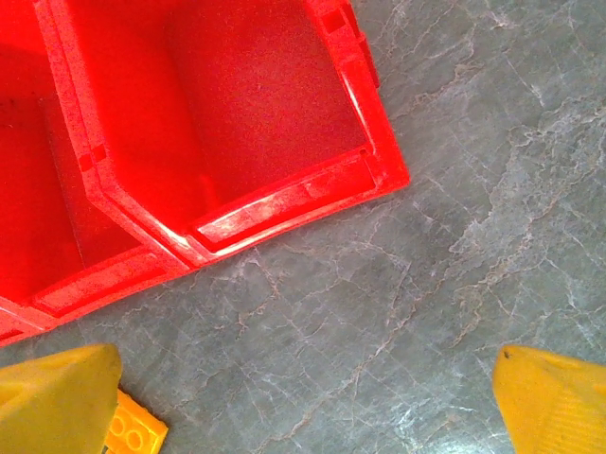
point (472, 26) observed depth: 19 cm
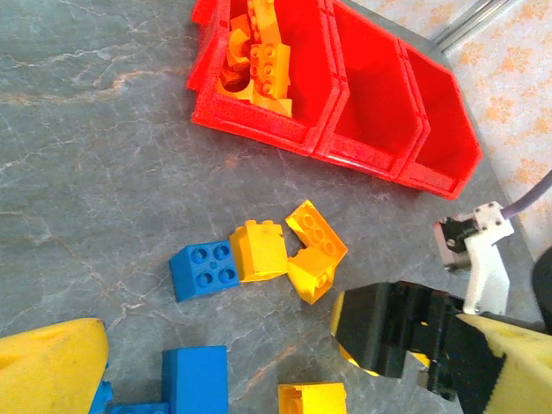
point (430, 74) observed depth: 48 cm
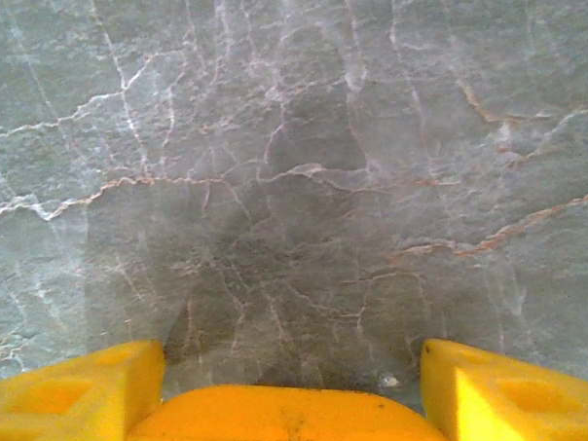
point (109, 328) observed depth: 9 cm
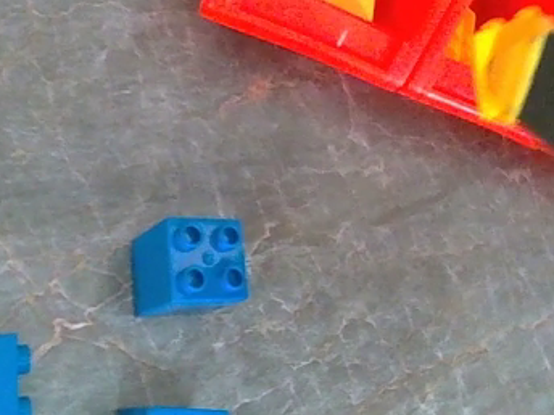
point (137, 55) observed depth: 29 cm
